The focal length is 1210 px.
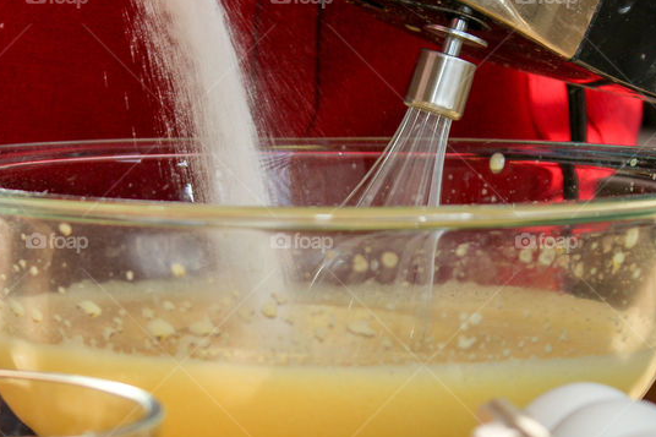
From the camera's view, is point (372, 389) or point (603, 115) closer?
point (372, 389)

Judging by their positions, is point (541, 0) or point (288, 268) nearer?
point (288, 268)

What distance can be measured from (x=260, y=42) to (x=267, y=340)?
466mm

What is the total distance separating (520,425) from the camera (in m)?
0.35

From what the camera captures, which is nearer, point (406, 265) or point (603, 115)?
point (406, 265)

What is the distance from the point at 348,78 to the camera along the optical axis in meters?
0.90

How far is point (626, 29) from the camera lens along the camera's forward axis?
57 cm

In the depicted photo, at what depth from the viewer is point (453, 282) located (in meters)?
0.46

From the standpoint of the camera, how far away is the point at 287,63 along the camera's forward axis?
2.94ft

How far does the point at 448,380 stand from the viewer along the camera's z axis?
0.46 meters

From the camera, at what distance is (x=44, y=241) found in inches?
18.6

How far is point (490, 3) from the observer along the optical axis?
54 cm

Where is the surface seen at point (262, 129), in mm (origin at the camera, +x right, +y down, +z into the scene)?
(-46, -62, 847)

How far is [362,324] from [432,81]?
168 mm

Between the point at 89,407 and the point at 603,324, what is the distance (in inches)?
9.3

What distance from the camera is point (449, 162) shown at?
65cm

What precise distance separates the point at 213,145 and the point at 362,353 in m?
0.23

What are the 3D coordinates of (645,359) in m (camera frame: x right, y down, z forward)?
(0.13, 0.06, 0.52)

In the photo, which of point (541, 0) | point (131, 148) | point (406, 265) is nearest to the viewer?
point (406, 265)

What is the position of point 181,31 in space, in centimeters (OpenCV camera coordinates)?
(-8, -11, 68)

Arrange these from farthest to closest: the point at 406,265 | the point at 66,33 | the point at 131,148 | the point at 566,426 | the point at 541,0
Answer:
the point at 66,33
the point at 131,148
the point at 541,0
the point at 406,265
the point at 566,426

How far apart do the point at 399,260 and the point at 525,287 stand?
0.19 ft

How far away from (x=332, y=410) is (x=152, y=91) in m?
0.47
